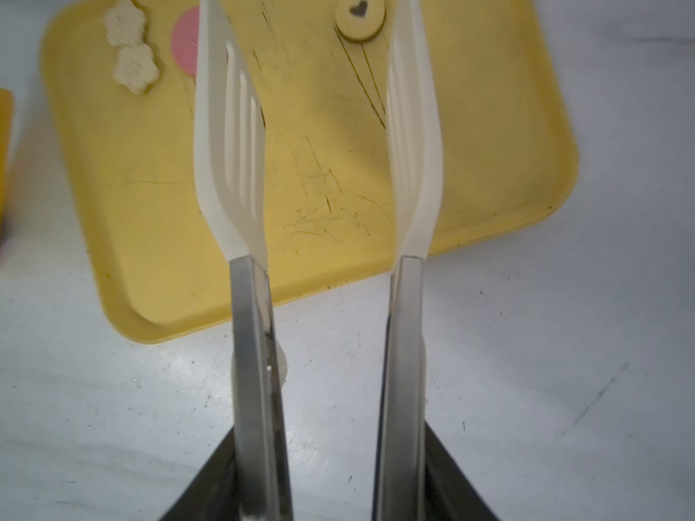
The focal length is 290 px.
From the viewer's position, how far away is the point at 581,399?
0.621 feet

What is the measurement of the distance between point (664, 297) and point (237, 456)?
0.25m

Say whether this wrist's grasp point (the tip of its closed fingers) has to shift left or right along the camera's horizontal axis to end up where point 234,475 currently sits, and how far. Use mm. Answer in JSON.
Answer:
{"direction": "left", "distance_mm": 22}

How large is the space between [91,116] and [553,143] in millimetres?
309

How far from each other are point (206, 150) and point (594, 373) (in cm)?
23.9

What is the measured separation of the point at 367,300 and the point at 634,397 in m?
0.17

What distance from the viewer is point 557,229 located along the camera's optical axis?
0.19m

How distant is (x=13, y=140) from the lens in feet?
0.66

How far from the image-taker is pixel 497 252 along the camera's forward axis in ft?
0.63

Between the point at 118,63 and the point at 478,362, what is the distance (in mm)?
305

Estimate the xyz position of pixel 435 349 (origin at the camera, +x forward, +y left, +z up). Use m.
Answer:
(0.191, -0.056, -0.053)

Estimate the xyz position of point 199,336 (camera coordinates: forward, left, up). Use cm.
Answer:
(19.7, 10.3, -4.9)

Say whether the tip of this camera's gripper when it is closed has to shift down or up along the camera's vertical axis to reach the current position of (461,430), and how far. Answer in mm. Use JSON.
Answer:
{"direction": "down", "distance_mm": 50}

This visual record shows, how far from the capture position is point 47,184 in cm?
20.0

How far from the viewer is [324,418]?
0.630ft

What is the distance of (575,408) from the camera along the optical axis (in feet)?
0.62

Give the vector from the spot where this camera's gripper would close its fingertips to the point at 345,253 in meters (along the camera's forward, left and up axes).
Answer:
(0.096, -0.003, 0.055)

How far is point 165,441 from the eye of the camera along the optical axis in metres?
0.20

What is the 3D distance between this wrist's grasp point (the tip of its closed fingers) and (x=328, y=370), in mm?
99

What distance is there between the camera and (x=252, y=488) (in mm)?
64

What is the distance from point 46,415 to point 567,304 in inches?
14.40

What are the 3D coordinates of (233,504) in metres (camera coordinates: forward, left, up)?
(0.066, 0.027, -0.053)
